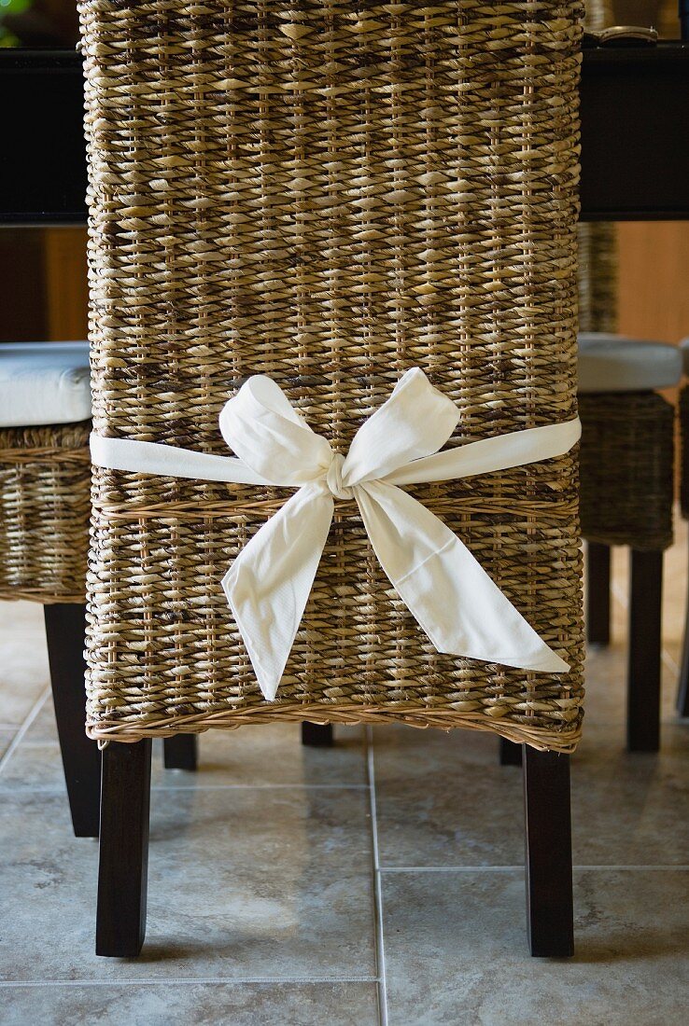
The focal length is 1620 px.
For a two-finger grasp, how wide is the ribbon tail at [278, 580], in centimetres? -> 7.3 centimetres
